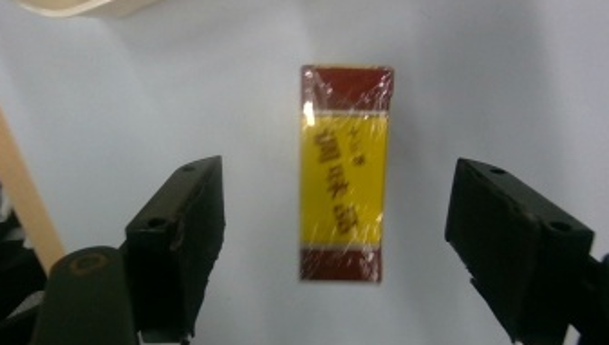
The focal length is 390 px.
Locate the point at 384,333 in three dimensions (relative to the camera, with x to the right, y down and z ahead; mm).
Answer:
(51, 105, 257)

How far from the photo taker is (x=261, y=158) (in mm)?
228

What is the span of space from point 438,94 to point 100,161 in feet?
0.650

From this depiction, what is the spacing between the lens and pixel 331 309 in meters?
0.252

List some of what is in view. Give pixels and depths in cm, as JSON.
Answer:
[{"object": "packet", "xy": [344, 174], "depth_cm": 12.0}]

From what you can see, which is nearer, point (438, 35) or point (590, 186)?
point (438, 35)

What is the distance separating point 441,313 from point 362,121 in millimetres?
187

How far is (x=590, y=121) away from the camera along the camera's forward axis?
224mm

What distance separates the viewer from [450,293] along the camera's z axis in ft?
0.821

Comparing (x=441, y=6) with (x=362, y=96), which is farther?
(x=441, y=6)

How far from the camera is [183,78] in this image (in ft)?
0.711

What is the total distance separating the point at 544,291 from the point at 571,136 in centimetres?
19.4

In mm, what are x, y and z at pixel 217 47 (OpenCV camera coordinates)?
(-47, -68, 213)

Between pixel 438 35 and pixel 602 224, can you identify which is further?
pixel 602 224

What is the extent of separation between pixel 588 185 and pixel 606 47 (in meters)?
0.078

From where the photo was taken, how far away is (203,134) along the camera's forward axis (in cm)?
22.4

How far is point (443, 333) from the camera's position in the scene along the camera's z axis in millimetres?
257

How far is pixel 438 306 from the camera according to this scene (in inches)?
9.93
